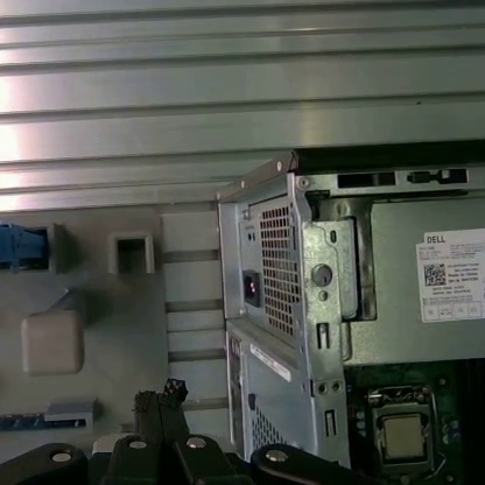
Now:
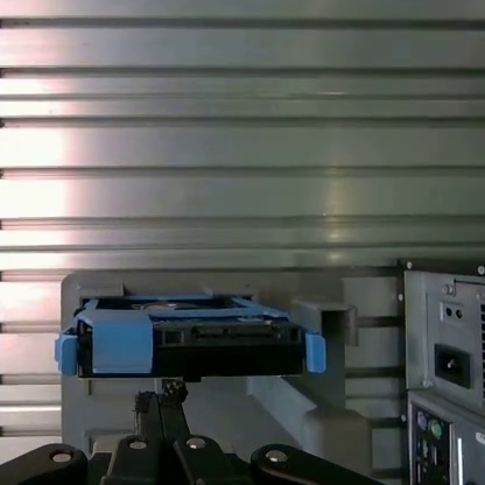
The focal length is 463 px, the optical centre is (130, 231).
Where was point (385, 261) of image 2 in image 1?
[204, 196]
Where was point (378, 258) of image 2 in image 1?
[197, 193]
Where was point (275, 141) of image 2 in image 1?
[91, 84]
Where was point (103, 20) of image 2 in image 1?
out of view
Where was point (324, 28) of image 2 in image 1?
out of view
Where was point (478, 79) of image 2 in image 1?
[291, 15]
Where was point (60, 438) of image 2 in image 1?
out of view
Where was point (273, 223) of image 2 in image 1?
[91, 164]
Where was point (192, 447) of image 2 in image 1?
on the gripper
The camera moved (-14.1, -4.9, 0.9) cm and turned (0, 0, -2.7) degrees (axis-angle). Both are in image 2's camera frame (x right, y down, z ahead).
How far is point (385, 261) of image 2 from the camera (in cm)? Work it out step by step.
In image 1: (204, 196)
Lens distortion: small
Corrected for the turn = (204, 196) rotated by (0, 0, 2.7) degrees = (206, 200)
Parallax in x = 206 − 385 = -179 px
Pixels from centre = 206 − 130 = 76 px
Depth = (focal length × move right − pixels from centre × move ahead) / parallax = (463 × (-14.1) − 76 × 0.9) / (-179) = (-6528.3 − 68.4) / (-179) = -6596.7 / (-179) = 36.9 cm
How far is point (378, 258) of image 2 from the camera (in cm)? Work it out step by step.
In image 1: (197, 193)
Lens distortion: small
Corrected for the turn = (197, 193) rotated by (0, 0, 2.7) degrees = (199, 196)
Parallax in x = 199 − 378 = -179 px
Pixels from centre = 199 − 130 = 69 px
Depth = (focal length × move right − pixels from centre × move ahead) / parallax = (463 × (-14.1) − 69 × 0.9) / (-179) = (-6528.3 − 62.1) / (-179) = -6590.4 / (-179) = 36.8 cm
